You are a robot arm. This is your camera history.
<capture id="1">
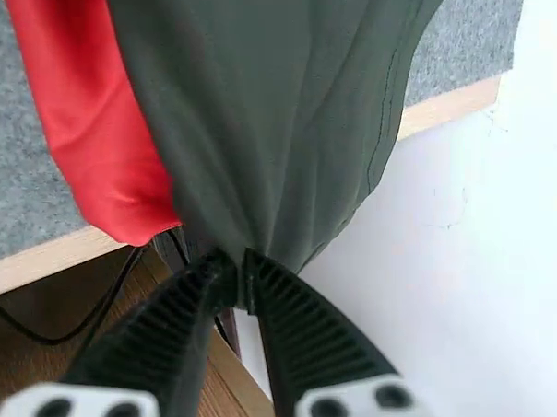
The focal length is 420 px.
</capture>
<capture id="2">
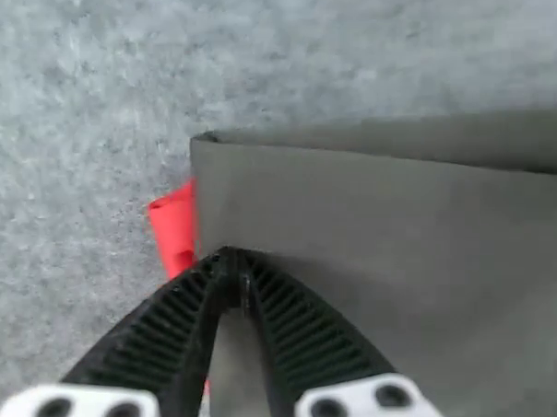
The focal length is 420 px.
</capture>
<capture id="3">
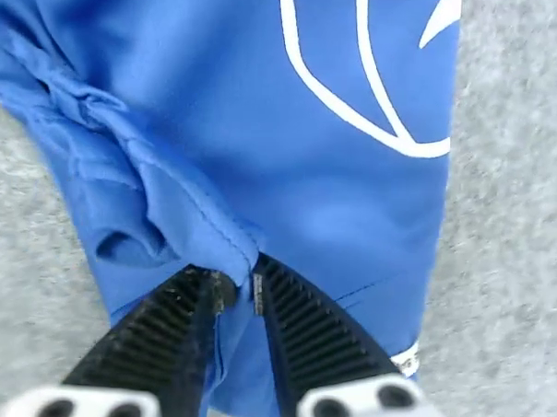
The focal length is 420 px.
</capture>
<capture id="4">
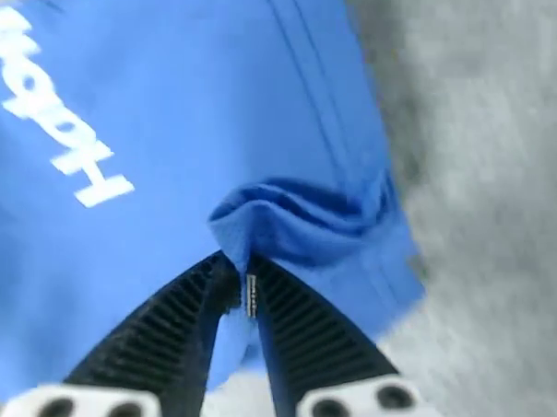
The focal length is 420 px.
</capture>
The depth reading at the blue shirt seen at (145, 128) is 13 cm.
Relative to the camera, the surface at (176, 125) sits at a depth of 13 cm.
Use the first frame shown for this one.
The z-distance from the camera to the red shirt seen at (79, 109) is 15 cm.
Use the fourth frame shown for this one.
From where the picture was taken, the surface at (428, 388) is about 19 cm away.
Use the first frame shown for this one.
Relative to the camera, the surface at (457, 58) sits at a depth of 28 cm.
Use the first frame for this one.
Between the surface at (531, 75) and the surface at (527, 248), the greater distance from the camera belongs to the surface at (527, 248).
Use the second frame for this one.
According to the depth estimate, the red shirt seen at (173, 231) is 13 cm from the camera.
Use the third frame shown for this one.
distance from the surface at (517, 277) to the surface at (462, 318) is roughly 3 cm
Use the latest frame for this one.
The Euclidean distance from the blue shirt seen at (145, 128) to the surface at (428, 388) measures 17 cm.
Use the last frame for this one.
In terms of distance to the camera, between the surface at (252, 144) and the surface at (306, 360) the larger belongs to the surface at (252, 144).
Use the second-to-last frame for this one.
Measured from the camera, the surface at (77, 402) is 7 cm away.
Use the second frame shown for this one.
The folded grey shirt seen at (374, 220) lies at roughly 13 cm from the camera.
